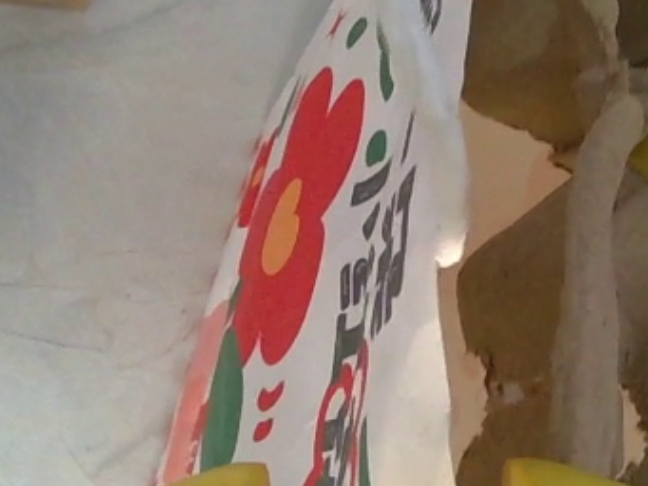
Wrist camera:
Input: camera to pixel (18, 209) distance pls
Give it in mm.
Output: It's 329 millimeters away.
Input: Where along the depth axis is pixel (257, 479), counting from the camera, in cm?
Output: Depth: 9 centimeters.
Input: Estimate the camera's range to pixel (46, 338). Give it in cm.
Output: That's 32 centimeters.
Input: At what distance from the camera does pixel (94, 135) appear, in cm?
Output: Approximately 35 centimeters.
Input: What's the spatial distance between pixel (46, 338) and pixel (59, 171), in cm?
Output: The distance is about 7 centimeters.
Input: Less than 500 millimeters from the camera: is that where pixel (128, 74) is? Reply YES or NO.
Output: YES
